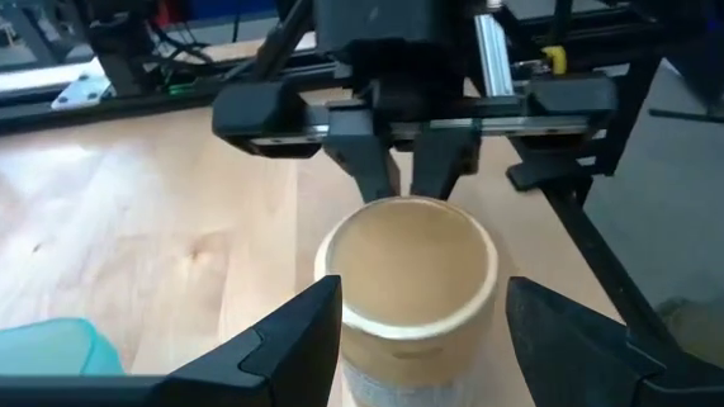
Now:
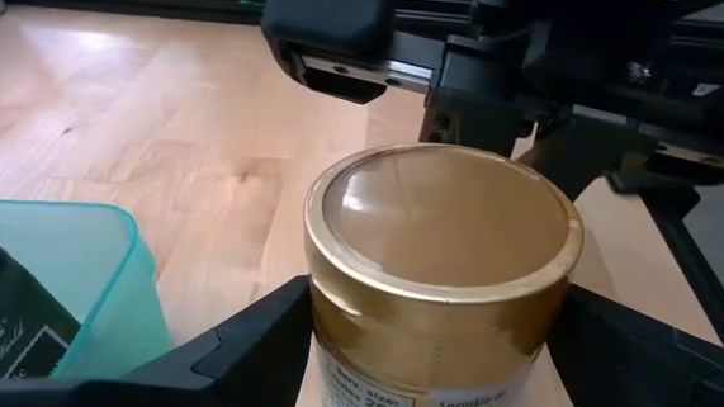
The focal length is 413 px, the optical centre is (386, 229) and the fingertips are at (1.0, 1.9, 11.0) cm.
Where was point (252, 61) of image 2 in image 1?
[192, 144]
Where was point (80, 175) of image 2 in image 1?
[53, 287]
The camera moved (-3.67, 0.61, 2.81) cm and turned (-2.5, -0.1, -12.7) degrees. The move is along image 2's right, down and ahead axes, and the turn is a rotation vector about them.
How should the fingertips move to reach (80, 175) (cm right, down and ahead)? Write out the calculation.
Match in image 1: (53, 287)
Lens distortion: small
Corrected for the turn = (53, 287) rotated by (2.5, 0.1, 12.7) degrees = (52, 195)
Parallax in x = 52 - 80 = -28 px
Pixels from centre = 52 - 386 = -334 px
Depth = (focal length * move right - pixels from centre * move ahead) / parallax = (413 * (-3.67) - (-334) * 2.81) / (-28) = (-1515.71 - (-938.54)) / (-28) = -577.17 / (-28) = 20.6 cm
Right of the camera ~ -15.4 cm
Down from the camera ~ -2.8 cm
Offset = (right, down, depth) - fingertips = (-15.4, -2.8, 20.6) - (1.0, 1.9, 11.0) = (-16.4, -4.7, 9.6) cm
Between the fingers? no
